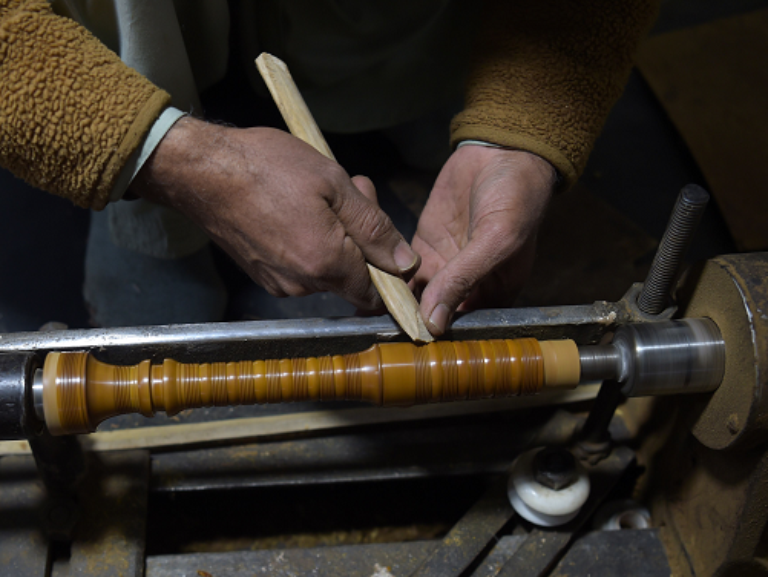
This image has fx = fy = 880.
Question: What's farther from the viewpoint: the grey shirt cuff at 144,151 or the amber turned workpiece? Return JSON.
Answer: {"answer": "grey shirt cuff"}

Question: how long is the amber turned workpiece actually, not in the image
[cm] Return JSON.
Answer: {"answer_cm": 24.8}

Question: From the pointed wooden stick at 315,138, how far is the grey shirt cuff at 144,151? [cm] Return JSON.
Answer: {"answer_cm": 9.4}

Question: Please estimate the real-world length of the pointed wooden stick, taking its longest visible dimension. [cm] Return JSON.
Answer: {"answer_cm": 18.2}

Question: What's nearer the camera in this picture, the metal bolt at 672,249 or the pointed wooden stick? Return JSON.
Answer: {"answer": "metal bolt"}

